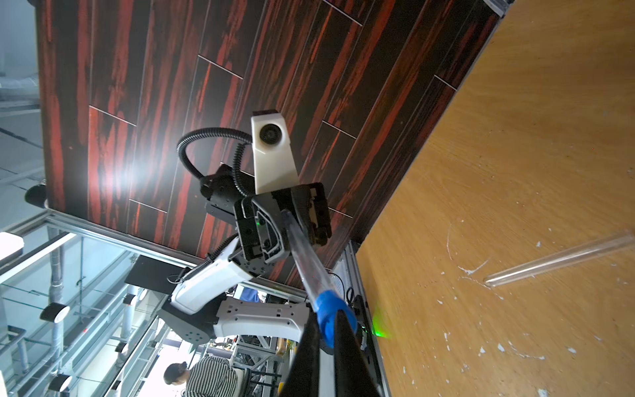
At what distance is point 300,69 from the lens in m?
0.59

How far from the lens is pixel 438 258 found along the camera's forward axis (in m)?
0.42

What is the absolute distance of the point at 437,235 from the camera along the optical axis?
1.465ft

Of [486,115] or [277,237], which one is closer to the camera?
[277,237]

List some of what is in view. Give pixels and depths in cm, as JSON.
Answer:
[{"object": "blue stopper", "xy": [329, 311], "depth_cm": 10.0}, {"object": "empty tube", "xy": [557, 259], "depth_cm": 25.8}]

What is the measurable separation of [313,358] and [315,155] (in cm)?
64.0

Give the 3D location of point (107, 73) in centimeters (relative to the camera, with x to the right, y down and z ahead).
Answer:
(-56.7, -30.3, 58.9)

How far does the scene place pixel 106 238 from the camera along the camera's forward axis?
2.593ft

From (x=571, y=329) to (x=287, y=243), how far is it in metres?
0.30

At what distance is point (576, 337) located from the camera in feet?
0.73

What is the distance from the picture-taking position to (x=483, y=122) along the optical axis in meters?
0.43

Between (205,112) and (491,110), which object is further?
(205,112)

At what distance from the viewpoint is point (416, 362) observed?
390mm

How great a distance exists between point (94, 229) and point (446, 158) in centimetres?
113.5

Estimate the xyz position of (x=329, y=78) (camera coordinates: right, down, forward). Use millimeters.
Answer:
(23, -296, 598)

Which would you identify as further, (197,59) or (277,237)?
(197,59)

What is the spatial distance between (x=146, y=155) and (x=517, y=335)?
923 mm

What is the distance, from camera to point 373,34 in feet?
1.83
